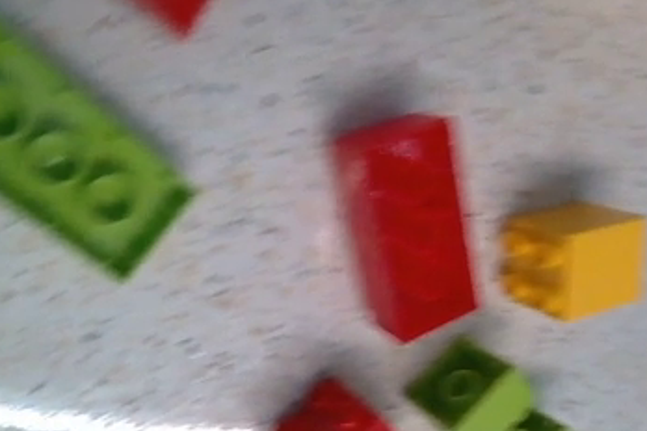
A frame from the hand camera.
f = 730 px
To bring the green plate at (x=39, y=147) to the middle of the view, should the image content be dragged right or left? Answer: right
If someone accidentally deleted half the image and the green plate at (x=39, y=147) survived, which half went, right or left? Answer: right
Which half of the frame is the worse place to drop a tool that must not touch the yellow brick at (x=571, y=259), right or left? Answer: right
